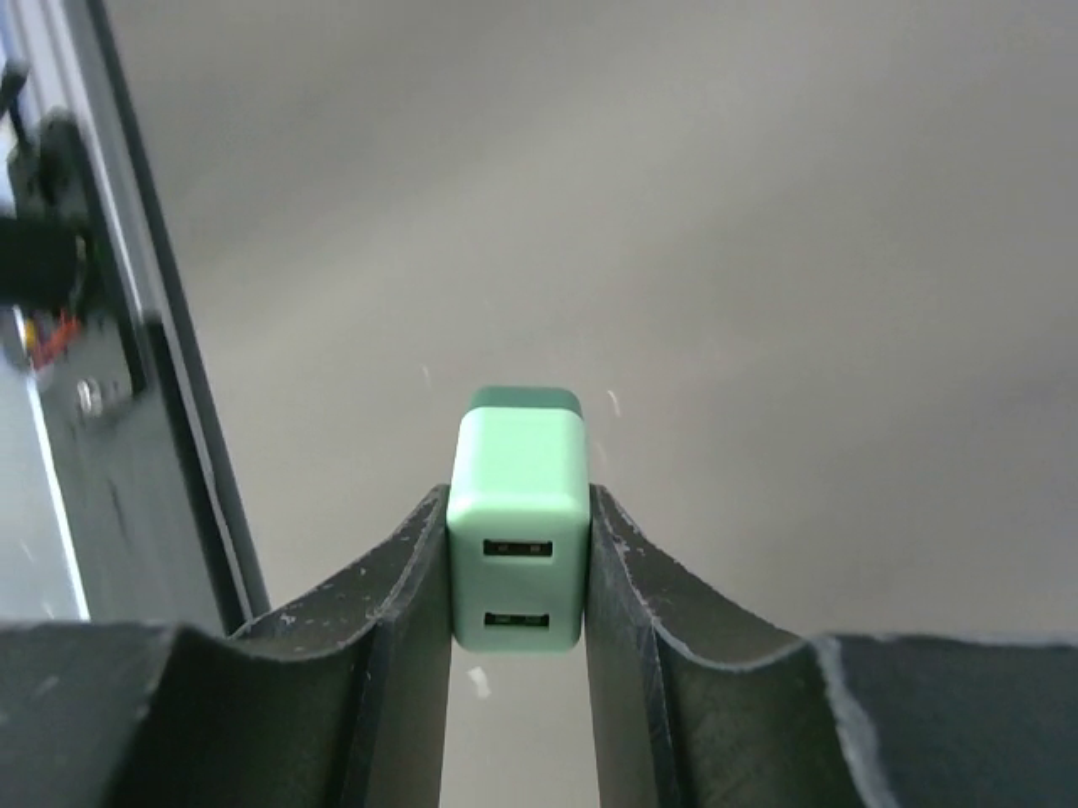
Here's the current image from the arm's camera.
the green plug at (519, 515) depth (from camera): 11.8 centimetres
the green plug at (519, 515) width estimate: 2.6 centimetres
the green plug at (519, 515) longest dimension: 5.5 centimetres
